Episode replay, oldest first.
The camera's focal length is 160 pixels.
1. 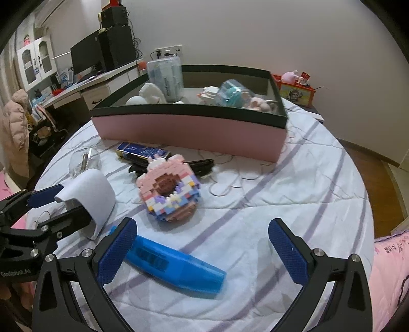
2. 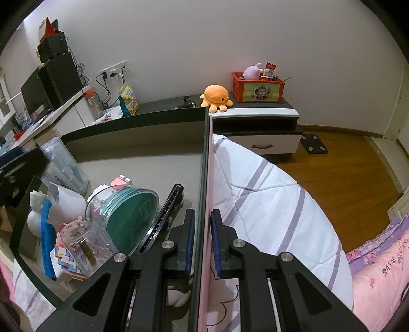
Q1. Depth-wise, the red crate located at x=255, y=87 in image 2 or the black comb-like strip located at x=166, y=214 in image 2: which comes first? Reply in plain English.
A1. The black comb-like strip is nearer.

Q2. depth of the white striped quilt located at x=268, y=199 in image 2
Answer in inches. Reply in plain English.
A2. The white striped quilt located at x=268, y=199 in image 2 sits about 5.9 inches away.

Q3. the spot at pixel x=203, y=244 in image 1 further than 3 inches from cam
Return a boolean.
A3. true

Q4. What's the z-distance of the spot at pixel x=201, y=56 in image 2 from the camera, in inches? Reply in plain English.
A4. That's 33.7 inches.

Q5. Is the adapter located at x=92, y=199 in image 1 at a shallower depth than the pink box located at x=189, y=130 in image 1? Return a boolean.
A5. true

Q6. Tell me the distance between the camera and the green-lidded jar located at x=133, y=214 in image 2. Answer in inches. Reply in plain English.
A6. It's about 4.6 inches away.

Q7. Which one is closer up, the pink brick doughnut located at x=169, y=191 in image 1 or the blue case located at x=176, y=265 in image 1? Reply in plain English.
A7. The closer one is the blue case.

